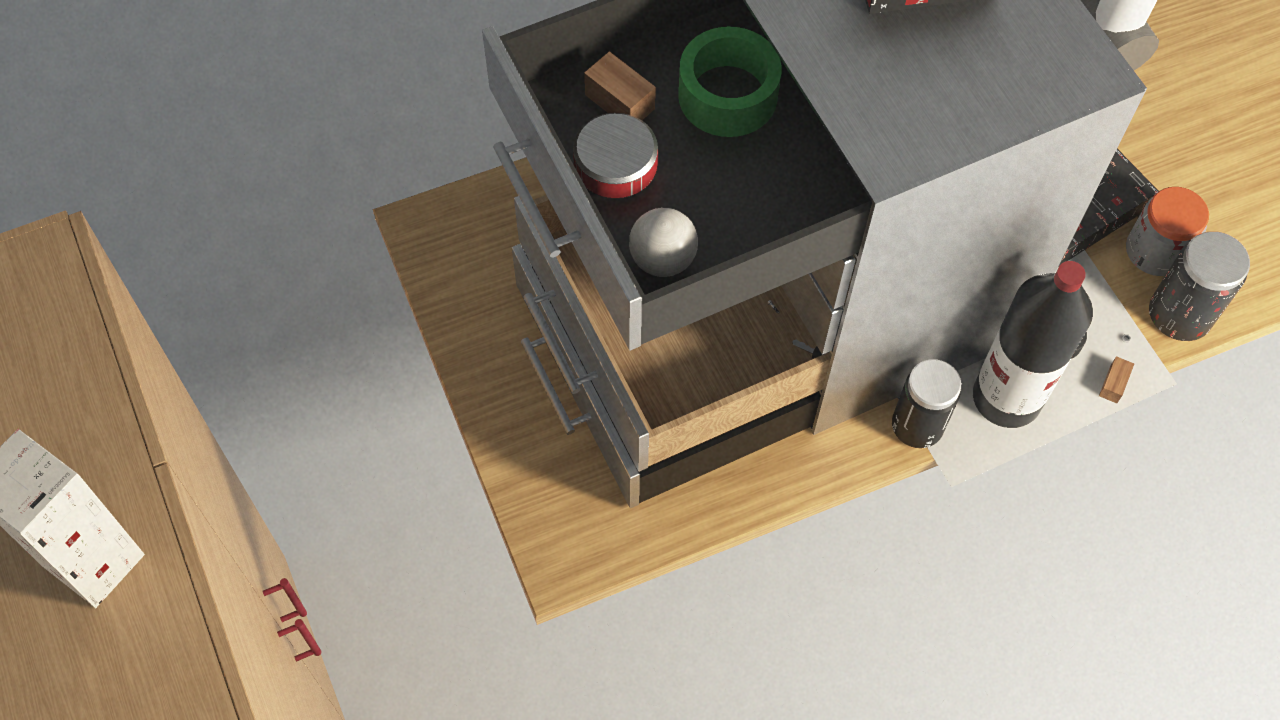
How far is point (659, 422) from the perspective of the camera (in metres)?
1.807

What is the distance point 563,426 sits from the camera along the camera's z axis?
186.5 cm

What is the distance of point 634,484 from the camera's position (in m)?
1.809

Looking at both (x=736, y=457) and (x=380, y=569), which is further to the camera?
(x=380, y=569)

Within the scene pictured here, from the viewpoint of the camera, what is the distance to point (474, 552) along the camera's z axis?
106.99 inches

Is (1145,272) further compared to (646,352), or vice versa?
(1145,272)

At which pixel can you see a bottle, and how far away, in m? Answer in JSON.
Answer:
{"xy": [1033, 346], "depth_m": 1.745}

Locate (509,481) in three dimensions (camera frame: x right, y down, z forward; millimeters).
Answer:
(-159, 148, 1895)

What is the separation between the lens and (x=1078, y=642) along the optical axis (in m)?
2.655

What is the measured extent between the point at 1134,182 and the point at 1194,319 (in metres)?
0.219

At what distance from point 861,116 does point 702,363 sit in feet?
1.459

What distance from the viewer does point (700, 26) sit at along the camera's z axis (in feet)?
5.464

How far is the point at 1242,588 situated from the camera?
2.700 m

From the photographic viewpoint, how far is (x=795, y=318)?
6.131 ft

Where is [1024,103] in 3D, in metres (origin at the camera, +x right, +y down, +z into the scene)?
(0.369, -0.246, 1.499)

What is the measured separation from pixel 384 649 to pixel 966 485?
1.058m

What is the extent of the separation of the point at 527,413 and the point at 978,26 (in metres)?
0.733
